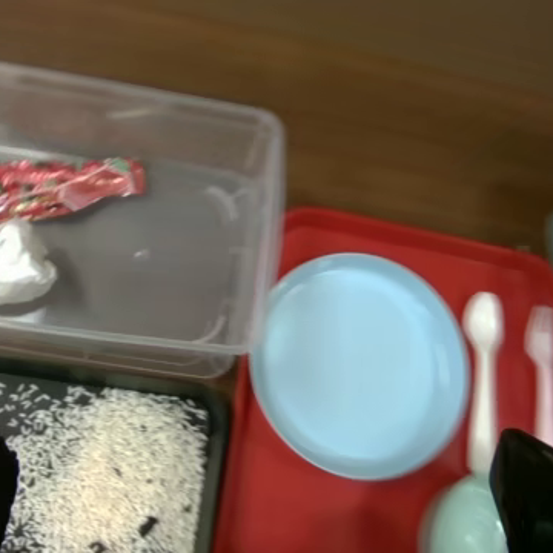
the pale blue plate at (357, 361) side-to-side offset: Right 0.087 metres
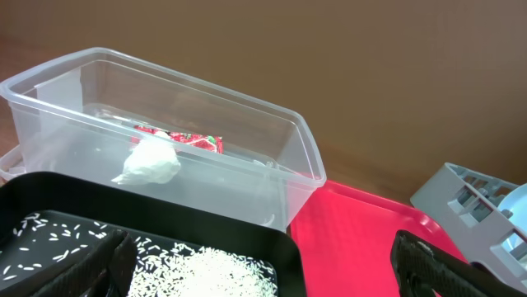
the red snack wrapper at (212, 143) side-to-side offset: Left 0.081 metres
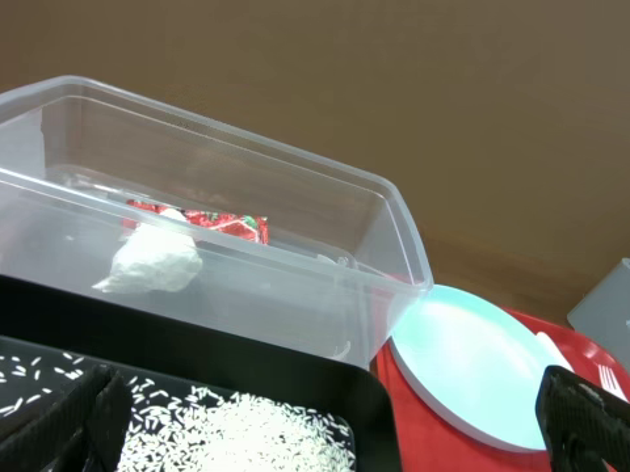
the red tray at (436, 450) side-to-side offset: Right 0.073 metres
